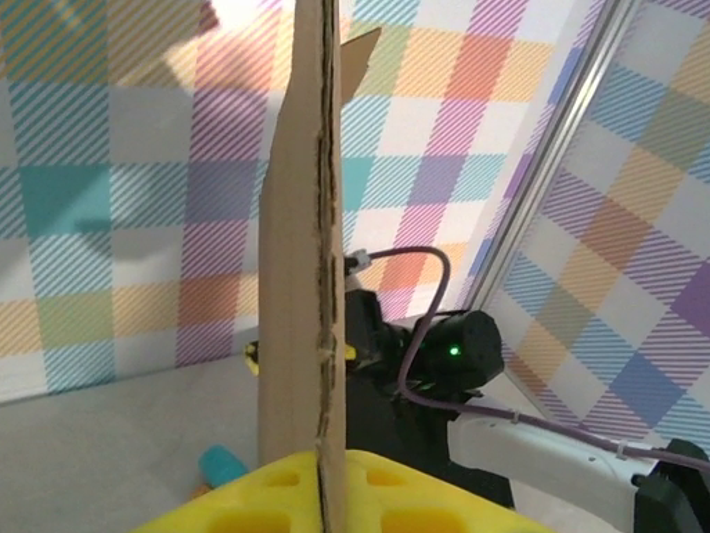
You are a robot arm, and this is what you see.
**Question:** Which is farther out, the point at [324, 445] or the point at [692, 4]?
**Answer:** point at [692, 4]

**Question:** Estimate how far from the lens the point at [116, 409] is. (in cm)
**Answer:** 73

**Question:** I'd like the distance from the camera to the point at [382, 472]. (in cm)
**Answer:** 8

